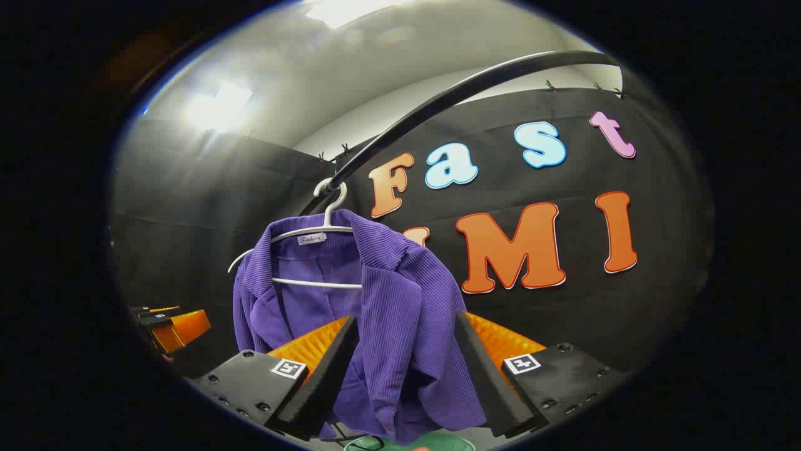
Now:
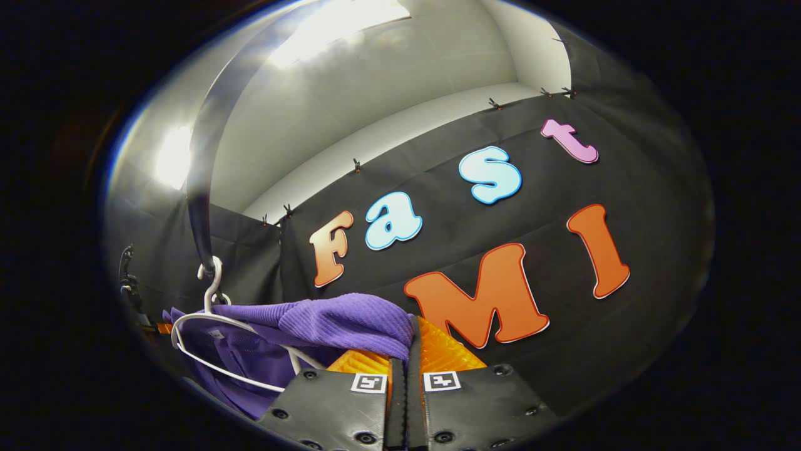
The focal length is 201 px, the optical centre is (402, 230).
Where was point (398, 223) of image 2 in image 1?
[457, 169]
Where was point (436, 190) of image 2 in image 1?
[492, 147]
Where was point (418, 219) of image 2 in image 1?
[474, 168]
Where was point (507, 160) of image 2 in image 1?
[556, 136]
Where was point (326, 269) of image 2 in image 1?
[385, 201]
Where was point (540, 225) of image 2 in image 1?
[575, 195]
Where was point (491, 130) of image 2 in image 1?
[546, 108]
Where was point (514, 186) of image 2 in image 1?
[559, 158]
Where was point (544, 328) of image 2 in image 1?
[560, 283]
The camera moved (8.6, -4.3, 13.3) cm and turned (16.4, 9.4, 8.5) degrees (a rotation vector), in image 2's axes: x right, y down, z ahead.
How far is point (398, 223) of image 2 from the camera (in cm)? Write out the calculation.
In image 1: (457, 169)
Lens distortion: too large to triangulate
Estimated depth ~ 77.8 cm
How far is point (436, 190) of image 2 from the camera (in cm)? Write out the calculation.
In image 1: (492, 147)
Lens distortion: too large to triangulate
Estimated depth ~ 73.6 cm
